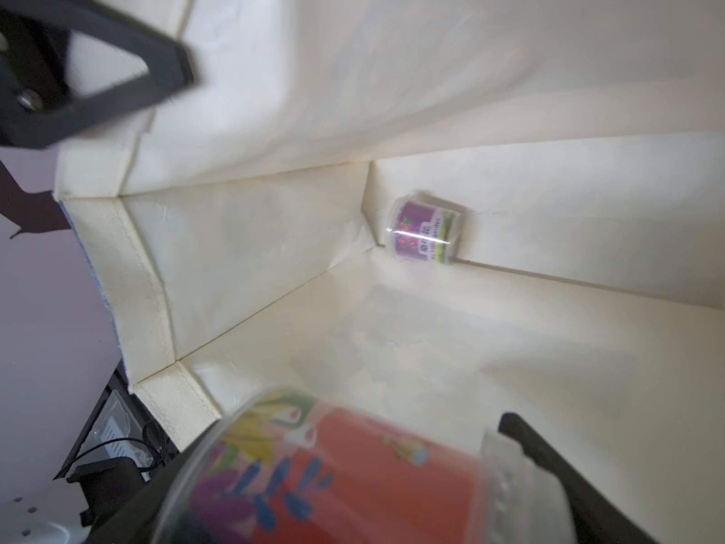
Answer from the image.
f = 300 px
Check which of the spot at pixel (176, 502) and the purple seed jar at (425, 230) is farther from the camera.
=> purple seed jar at (425, 230)
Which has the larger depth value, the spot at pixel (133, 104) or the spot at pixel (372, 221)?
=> spot at pixel (372, 221)
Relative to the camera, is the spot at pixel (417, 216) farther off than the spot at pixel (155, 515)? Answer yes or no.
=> yes
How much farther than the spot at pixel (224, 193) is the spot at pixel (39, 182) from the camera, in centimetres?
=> 22.3
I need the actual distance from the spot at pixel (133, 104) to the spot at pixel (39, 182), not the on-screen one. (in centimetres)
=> 48.6
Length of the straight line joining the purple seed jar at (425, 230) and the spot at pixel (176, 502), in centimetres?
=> 27.7
